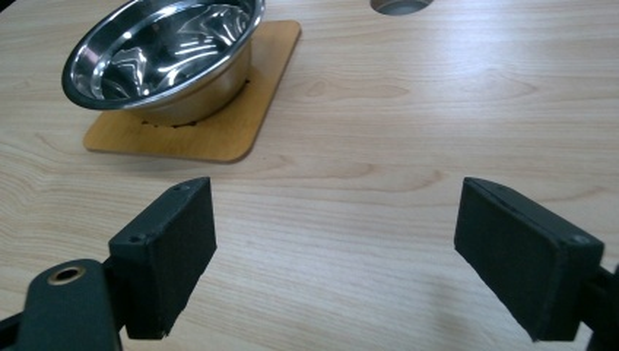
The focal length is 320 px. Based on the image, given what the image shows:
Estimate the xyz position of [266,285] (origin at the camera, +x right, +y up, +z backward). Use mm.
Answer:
(-20, -51, -147)

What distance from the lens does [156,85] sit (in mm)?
239

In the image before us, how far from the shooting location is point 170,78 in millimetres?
243

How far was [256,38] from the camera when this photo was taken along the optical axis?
25.5 cm

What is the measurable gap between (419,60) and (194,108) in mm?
146

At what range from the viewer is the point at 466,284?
0.129 meters

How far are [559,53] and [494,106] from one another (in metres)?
0.056

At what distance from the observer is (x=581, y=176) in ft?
0.466

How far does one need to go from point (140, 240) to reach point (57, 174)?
21.8 centimetres

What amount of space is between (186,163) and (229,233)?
6.4 cm

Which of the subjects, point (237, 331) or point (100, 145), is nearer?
point (237, 331)

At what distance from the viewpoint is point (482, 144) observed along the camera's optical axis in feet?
0.531

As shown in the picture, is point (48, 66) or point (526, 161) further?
point (48, 66)

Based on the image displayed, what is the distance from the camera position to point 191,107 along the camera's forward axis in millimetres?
193

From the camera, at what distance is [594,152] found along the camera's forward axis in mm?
146

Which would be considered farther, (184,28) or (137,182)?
(184,28)

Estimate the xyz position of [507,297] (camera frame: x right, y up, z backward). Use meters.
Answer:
(0.048, -0.029, -0.076)

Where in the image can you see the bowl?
(161, 50)
